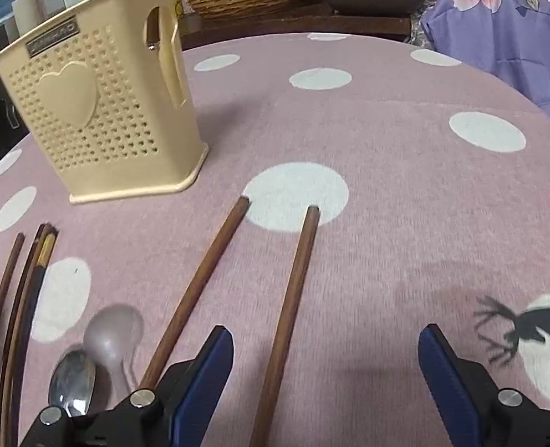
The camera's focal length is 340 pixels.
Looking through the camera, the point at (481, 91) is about 0.305 meters away.
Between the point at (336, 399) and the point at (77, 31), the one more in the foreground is the point at (336, 399).
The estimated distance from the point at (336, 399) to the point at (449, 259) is 0.098 meters.
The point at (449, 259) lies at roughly 0.168 meters from the camera.
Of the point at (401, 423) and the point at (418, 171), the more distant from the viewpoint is the point at (418, 171).
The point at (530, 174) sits 0.204 meters from the camera.
